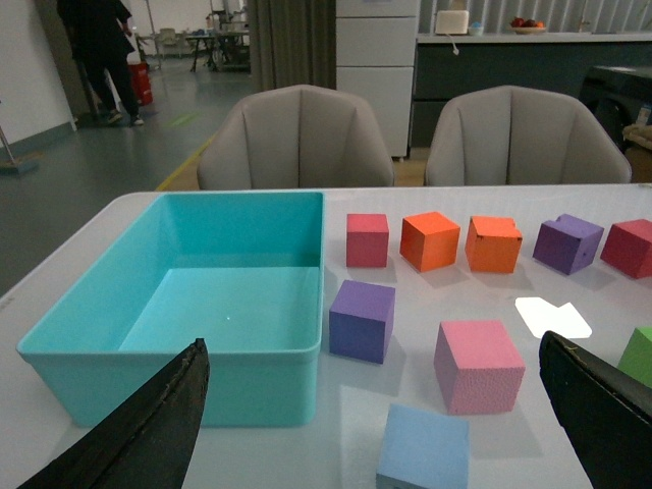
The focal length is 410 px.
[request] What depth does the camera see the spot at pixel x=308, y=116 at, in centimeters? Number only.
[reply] 104.5
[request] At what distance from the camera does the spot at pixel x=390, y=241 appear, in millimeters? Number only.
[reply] 668
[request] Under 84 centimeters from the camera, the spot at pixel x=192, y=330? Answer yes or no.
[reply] yes
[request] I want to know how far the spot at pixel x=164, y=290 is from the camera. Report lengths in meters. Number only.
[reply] 0.553
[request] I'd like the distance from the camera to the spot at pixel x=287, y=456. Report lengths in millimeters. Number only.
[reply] 344
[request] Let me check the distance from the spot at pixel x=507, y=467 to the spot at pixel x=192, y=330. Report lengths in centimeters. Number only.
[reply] 35.4
